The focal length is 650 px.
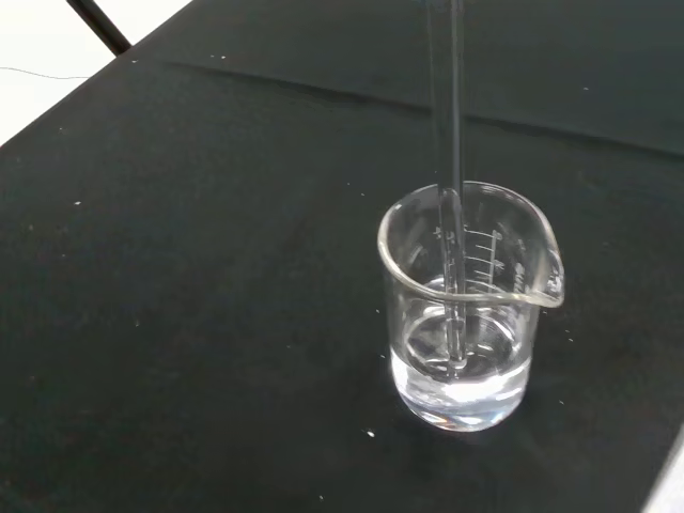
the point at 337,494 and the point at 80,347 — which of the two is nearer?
the point at 337,494

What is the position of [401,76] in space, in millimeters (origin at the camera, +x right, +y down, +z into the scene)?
(45, -144, 519)

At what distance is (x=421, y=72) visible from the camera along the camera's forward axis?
1.711 ft

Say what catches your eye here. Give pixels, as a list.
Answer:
- clear liquid [464, 372]

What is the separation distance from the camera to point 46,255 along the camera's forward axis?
414 millimetres

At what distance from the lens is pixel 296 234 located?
40.6 cm

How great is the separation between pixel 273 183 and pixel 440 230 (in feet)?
0.589

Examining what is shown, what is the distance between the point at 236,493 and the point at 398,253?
0.130 meters

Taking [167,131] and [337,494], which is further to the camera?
[167,131]

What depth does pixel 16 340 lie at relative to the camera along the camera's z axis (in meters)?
0.369

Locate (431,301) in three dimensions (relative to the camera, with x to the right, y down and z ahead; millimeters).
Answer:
(33, 17, 252)

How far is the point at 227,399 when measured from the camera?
0.329 meters

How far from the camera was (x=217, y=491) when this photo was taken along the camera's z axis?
297 mm

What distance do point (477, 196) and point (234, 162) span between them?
0.757ft

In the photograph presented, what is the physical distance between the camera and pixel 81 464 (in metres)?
0.312

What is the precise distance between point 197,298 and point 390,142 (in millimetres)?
179

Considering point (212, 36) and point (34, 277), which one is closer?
point (34, 277)

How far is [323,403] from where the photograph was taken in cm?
32.2
